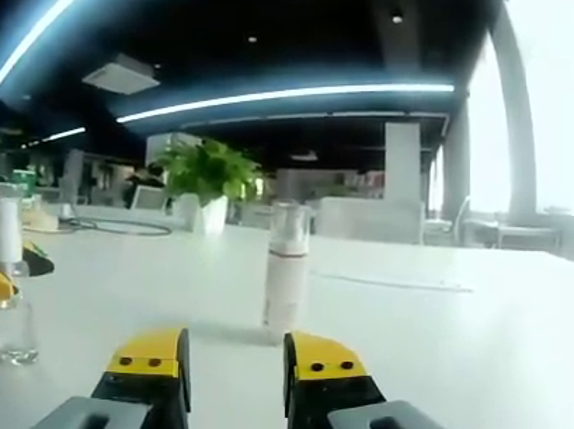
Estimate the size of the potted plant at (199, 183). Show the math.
Physical span ≈ 27.3 cm
Opposite edges: (177, 207), (232, 149)
Span in the image = √((232 − 177)² + (207 − 149)²) = 80 px
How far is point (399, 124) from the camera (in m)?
4.69
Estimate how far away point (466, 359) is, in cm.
17.1
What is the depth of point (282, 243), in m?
0.24
